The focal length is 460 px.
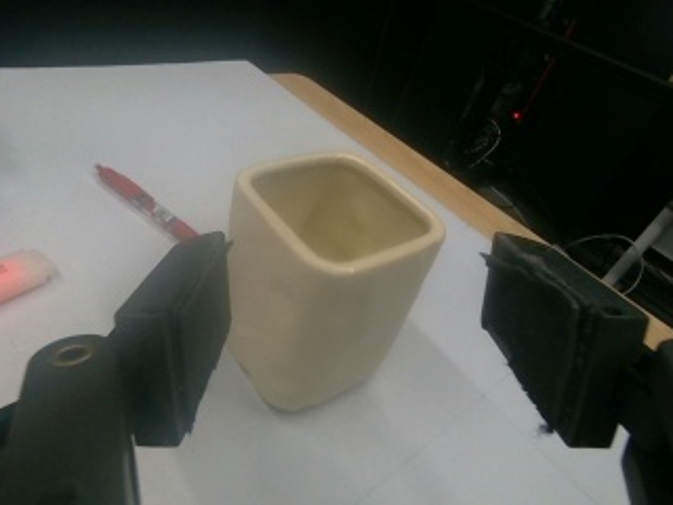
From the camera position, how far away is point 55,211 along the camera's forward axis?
31.3cm

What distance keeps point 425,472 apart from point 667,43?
4.653 feet

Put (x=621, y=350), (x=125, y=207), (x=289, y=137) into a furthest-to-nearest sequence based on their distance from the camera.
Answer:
(x=289, y=137), (x=125, y=207), (x=621, y=350)

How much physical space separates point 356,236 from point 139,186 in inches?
7.89

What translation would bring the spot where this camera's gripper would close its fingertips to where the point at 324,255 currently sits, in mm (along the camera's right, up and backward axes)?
(-12, 5, -159)

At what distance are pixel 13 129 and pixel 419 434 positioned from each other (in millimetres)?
397

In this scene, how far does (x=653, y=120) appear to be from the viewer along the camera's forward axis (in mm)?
1297

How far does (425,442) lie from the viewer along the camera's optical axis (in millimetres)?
250

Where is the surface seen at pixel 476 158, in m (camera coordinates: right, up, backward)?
(0.570, 0.383, -1.887)

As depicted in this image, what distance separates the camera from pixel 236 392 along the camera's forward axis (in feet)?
0.80

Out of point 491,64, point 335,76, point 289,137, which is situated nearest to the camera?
point 289,137

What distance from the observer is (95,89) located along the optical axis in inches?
18.10

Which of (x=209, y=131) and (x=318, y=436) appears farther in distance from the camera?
(x=209, y=131)

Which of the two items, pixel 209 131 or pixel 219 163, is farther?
pixel 209 131

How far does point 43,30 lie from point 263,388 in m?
0.74

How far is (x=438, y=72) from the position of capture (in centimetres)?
150.4

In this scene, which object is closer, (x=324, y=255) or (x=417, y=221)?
(x=417, y=221)

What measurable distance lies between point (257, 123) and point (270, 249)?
33.7cm

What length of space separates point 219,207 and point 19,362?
7.00 inches

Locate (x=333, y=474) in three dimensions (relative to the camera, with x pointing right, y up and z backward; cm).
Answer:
(-0.2, -10.9, -22.3)

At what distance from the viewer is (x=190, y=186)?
375 mm

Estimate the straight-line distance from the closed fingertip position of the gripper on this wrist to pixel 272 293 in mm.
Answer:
88

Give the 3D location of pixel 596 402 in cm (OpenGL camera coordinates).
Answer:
(4.1, -2.4, -7.4)

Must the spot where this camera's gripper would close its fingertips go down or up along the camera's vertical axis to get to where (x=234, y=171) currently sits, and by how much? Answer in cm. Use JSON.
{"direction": "up", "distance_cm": 7.9}

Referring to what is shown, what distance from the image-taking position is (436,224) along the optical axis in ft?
0.70

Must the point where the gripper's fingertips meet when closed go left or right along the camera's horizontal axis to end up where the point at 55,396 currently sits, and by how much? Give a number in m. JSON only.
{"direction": "left", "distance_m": 0.040}

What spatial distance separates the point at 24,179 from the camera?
330 mm
